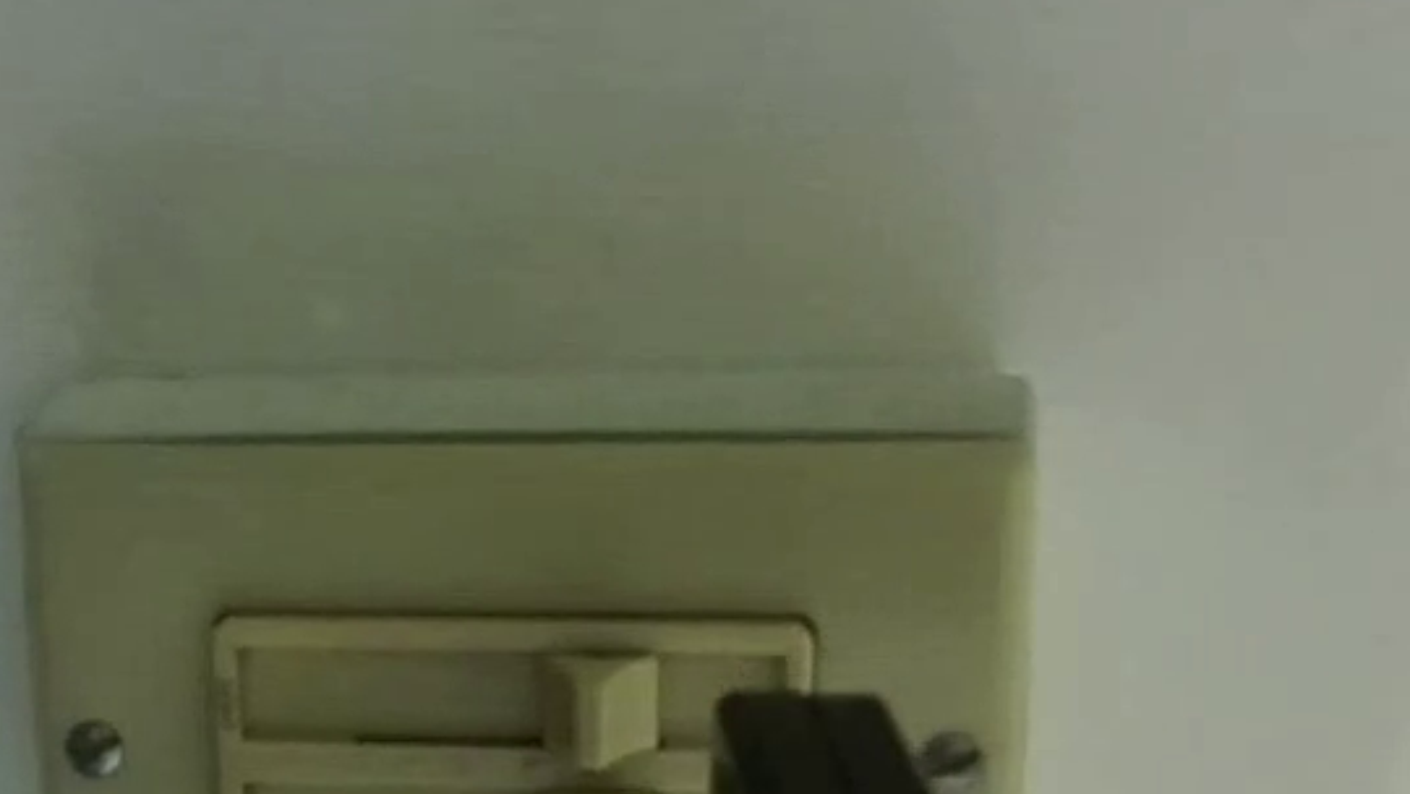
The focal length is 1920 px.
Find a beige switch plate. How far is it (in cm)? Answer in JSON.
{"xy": [539, 515], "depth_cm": 20.9}
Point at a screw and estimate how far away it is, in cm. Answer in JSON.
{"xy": [97, 745], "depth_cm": 22.0}
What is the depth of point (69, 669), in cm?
22.0
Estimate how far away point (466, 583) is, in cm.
21.1
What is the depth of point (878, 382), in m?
0.233
